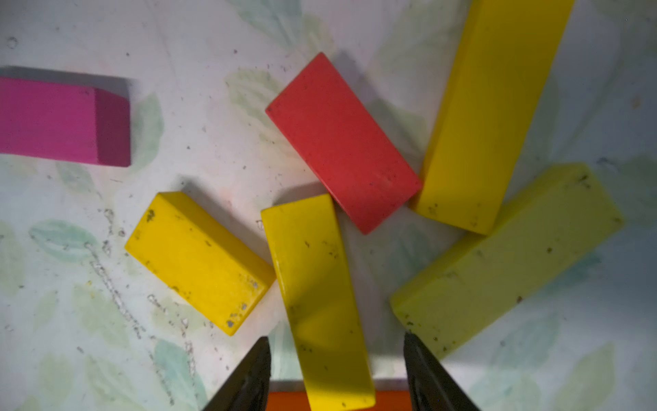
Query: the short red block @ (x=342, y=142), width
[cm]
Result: Approximately 2.9 cm.
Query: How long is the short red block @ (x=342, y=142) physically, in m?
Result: Around 0.059 m, longest side.
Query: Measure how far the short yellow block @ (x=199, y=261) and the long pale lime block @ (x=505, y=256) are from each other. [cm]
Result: Estimated: 12.4 cm.
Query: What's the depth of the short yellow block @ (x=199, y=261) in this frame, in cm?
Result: It's about 9.8 cm away.
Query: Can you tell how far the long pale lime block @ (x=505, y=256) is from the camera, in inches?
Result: About 3.5 in.
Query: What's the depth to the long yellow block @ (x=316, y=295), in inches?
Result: I'd estimate 3.8 in.
